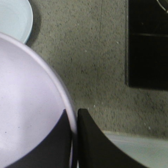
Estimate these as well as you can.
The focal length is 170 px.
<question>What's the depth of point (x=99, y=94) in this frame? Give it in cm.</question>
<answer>34.2 cm</answer>
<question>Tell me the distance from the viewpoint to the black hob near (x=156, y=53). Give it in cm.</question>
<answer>36.7 cm</answer>
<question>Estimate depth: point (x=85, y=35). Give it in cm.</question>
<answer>38.6 cm</answer>
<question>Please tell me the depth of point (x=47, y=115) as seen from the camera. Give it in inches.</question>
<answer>5.6 in</answer>
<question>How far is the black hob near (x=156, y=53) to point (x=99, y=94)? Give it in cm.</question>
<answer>15.1 cm</answer>
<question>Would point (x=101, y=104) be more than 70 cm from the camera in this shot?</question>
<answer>No</answer>
